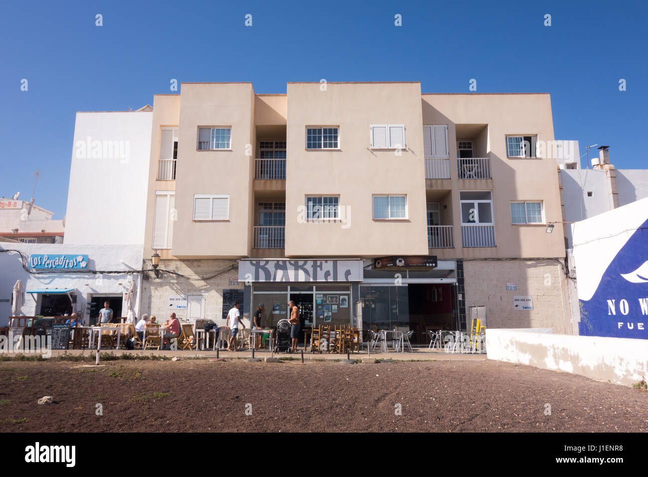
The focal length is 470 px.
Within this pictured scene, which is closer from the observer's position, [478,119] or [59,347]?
[59,347]

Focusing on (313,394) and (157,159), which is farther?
(157,159)

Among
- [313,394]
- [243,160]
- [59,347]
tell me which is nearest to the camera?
[313,394]

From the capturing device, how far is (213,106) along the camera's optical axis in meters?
19.7

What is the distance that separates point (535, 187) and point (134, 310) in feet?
57.6

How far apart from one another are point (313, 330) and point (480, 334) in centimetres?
622

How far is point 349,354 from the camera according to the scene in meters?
15.0

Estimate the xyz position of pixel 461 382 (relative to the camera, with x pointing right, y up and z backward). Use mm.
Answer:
(2843, -2966, -9695)

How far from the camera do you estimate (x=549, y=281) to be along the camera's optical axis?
770 inches

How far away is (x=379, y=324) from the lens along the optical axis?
1958cm

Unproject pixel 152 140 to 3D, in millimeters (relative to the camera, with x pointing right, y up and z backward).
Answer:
(-7387, 4226, -20281)

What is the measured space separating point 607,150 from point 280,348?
66.9ft

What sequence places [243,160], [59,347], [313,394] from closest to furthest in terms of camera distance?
[313,394], [59,347], [243,160]

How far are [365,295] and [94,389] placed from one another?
12.4 meters

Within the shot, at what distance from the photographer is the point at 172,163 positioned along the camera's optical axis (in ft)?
66.6

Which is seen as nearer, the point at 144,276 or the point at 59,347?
the point at 59,347

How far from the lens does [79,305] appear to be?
1917 centimetres

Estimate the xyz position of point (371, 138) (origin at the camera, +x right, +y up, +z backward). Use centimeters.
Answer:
(198, 416, -1958)

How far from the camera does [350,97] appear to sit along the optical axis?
786 inches

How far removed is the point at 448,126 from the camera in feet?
68.1

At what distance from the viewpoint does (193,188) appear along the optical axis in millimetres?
19125

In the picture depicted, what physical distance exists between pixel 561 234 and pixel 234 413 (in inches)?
684
